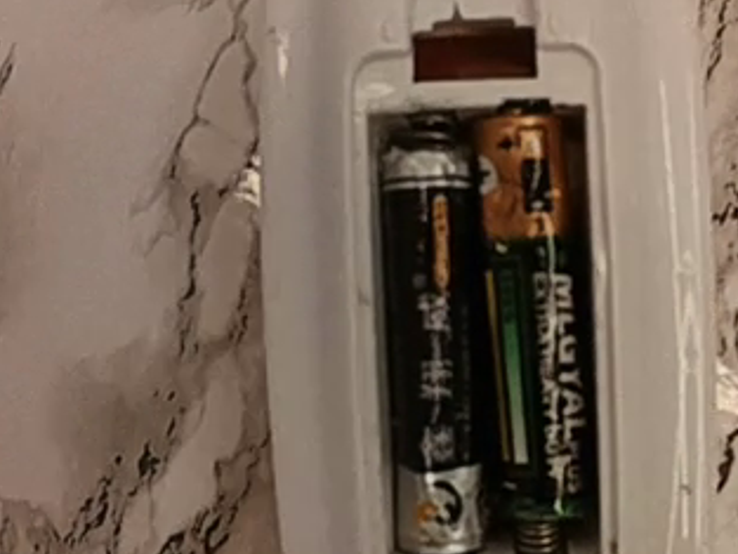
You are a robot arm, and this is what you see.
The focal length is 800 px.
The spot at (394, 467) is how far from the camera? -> Looks like 0.082 meters.
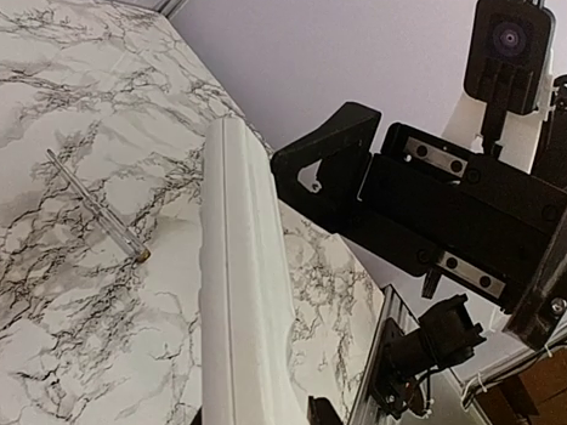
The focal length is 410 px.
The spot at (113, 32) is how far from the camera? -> Looks like 0.538 meters.
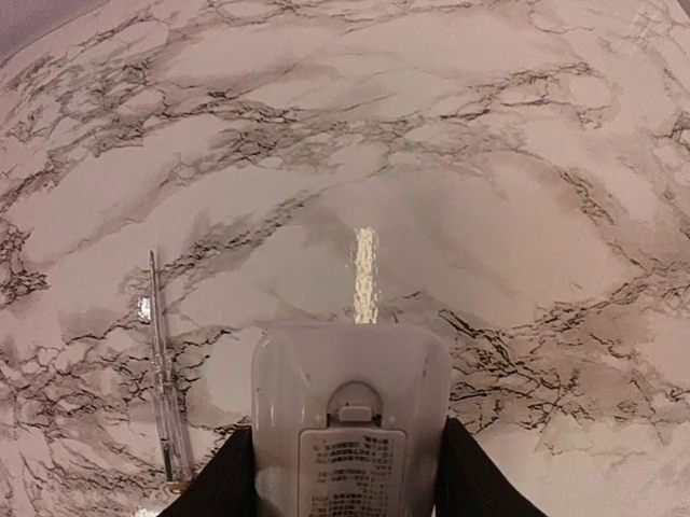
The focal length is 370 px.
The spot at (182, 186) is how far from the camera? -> Looks like 0.206 meters.
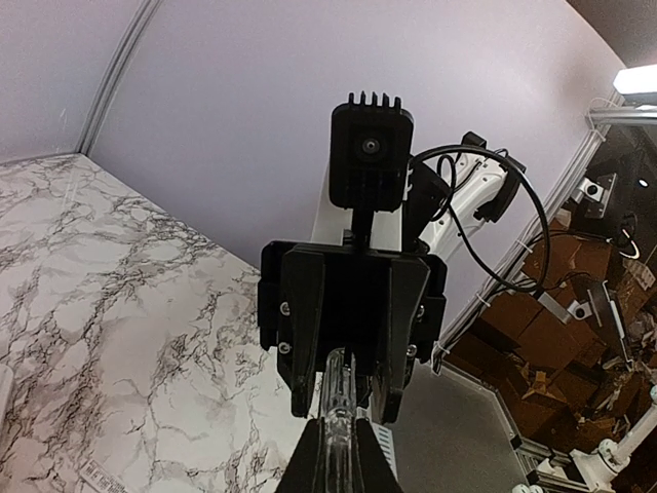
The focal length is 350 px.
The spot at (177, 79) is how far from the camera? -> Looks like 0.646 meters.
